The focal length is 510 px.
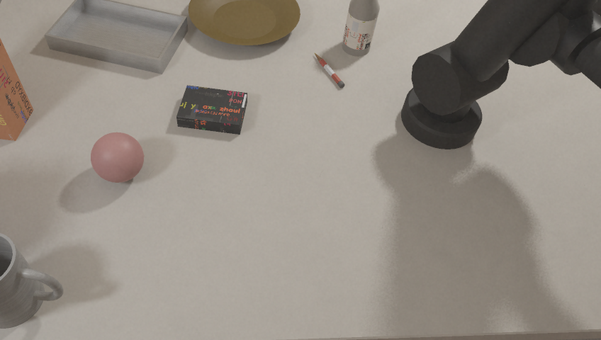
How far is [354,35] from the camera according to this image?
0.86m

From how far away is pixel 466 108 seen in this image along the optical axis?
74.9 centimetres

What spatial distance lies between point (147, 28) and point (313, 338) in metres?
0.60

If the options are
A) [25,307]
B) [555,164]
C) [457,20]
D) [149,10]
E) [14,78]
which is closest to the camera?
[25,307]

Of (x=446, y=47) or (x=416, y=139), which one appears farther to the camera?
(x=416, y=139)

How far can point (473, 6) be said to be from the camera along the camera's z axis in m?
1.02

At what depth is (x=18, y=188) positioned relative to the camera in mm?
671

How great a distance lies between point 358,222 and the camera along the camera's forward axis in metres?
0.69

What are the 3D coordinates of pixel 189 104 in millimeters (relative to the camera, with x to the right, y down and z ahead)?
(-165, -98, 759)

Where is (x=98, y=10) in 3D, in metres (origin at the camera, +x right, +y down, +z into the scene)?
(-0.357, -0.283, 0.902)

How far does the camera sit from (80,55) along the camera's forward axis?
833 millimetres

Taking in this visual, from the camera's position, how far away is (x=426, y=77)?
0.72 meters

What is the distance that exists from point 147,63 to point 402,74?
0.42 m

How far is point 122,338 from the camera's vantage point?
1.855 ft

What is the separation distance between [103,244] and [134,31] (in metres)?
0.41

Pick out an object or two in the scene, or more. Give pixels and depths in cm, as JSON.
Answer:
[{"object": "ball", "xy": [117, 157], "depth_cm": 64.3}, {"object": "pencil", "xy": [330, 71], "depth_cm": 85.1}, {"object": "tray", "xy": [118, 34], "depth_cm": 87.1}, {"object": "mug", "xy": [20, 288], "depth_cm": 53.0}]

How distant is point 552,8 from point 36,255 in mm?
662

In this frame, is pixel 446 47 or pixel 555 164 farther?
pixel 555 164
